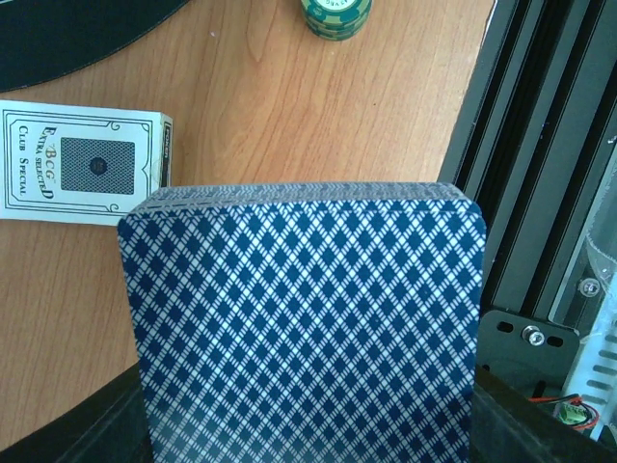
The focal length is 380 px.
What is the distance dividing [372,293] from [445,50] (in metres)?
0.210

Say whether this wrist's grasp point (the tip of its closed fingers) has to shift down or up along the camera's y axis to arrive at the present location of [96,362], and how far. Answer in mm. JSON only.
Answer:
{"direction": "down", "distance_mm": 48}

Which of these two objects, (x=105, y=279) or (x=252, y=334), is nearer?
(x=252, y=334)

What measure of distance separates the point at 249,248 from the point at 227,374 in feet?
0.082

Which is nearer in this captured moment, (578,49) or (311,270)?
(311,270)

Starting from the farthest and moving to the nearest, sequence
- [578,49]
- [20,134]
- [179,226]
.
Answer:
[578,49], [20,134], [179,226]

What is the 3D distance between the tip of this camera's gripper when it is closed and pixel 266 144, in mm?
160

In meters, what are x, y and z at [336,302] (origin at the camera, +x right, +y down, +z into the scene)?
(0.006, 0.012, 0.068)

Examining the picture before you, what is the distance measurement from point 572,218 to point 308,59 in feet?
0.640

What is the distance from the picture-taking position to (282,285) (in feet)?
0.222

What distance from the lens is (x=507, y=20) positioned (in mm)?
233

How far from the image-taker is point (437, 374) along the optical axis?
7.0 cm

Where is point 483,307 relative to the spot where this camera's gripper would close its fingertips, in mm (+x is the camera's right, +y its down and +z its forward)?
(116, 14, 149)

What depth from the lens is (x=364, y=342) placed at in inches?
2.75

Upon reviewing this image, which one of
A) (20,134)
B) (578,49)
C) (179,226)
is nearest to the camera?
(179,226)

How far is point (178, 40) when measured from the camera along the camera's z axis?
218mm

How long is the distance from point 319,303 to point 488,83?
9.20 inches

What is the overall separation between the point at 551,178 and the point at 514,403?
0.218m

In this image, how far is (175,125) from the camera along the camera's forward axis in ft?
0.736

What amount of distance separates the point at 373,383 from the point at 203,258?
0.129ft

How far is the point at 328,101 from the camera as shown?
0.225 meters

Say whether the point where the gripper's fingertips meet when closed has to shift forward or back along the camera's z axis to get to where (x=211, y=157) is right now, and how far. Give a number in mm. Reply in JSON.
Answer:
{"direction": "forward", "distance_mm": 132}

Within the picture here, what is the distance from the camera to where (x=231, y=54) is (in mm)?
220

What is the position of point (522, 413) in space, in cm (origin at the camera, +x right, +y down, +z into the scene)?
(3.7, 3.1, 6.4)

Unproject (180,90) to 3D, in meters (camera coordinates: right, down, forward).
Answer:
(-0.073, -0.085, 0.222)

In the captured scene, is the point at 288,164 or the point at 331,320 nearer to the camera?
the point at 331,320

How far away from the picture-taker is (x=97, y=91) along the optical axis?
0.220 metres
